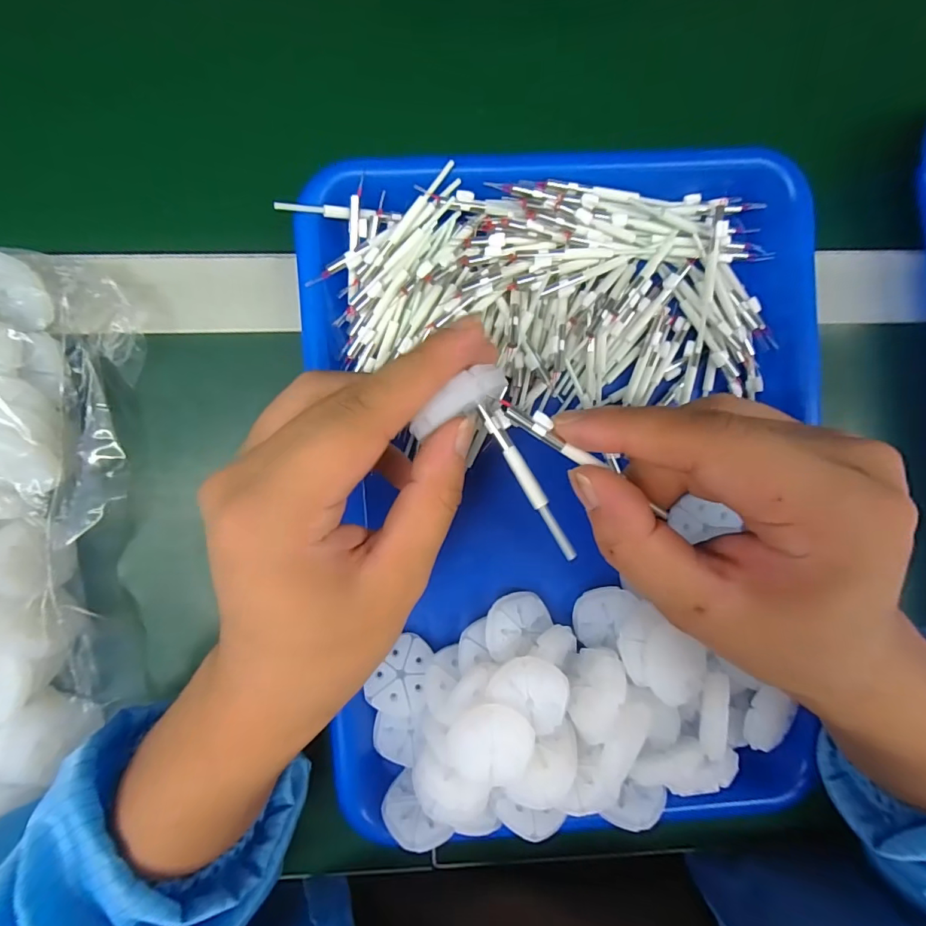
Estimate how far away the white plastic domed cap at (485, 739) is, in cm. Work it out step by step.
Opposite edges: (445, 743), (535, 743)
True span ~ 4.1 cm
Span in the image = 535 - 445 = 90 px
Focal length ~ 460 px
Depth = focal length * true span / span in the image = 460 * 4.1 / 90 = 21.0 cm
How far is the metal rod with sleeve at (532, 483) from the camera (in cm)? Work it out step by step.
Opposite edges: (485, 404), (568, 560)
True span ~ 6.4 cm
Span in the image = sqrt((568 - 485)**2 + (560 - 404)**2) = 177 px
Depth = focal length * true span / span in the image = 460 * 6.4 / 177 = 16.6 cm
